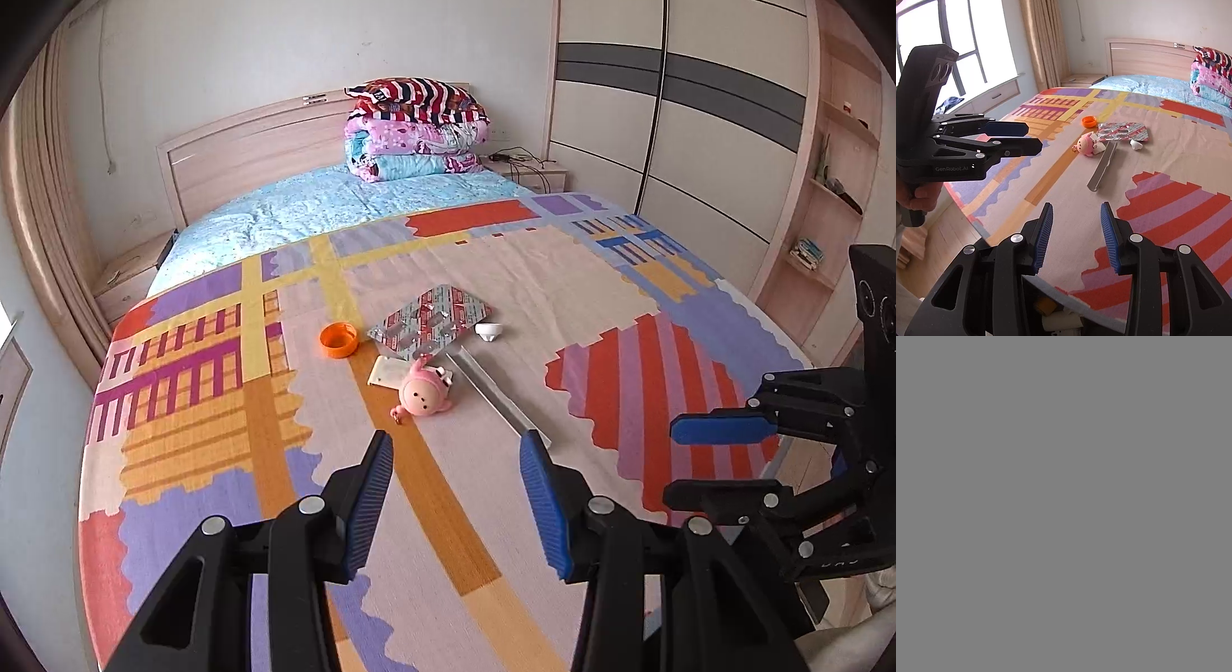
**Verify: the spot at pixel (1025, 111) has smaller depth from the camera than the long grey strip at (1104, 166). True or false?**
false

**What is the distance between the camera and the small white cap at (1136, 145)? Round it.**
24 cm

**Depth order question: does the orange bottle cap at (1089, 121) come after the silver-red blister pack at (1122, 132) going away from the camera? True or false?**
true

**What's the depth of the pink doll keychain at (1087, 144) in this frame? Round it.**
25 cm

